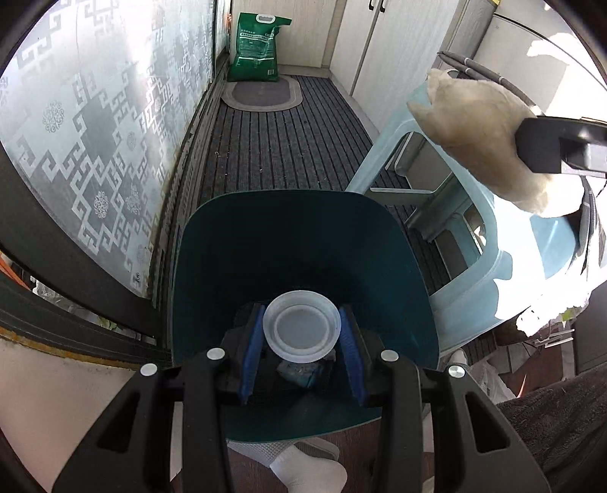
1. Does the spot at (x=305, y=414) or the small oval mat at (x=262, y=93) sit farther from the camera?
the small oval mat at (x=262, y=93)
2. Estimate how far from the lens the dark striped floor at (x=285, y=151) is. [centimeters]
69.5 centimeters
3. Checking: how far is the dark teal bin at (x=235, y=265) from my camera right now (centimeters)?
31.0 centimeters
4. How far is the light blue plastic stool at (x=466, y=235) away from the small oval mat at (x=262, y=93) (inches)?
40.0 inches
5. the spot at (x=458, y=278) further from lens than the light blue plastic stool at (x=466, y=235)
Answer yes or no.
no
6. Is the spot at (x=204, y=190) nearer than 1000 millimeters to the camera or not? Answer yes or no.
yes
